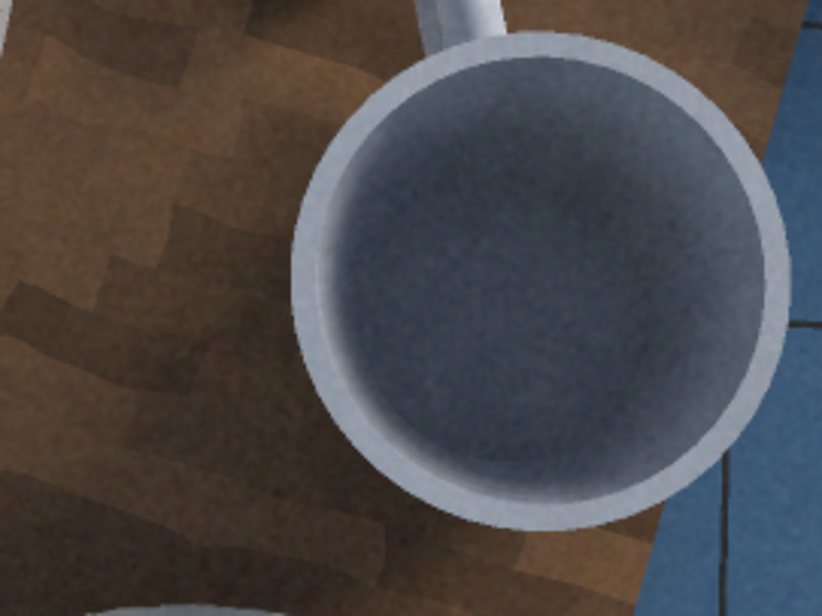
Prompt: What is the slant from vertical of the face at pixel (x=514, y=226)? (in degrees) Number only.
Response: 90

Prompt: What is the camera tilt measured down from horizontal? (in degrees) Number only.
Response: 85

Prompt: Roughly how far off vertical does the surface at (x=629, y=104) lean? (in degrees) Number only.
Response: 3

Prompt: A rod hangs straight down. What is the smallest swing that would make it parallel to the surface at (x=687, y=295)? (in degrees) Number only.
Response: 6

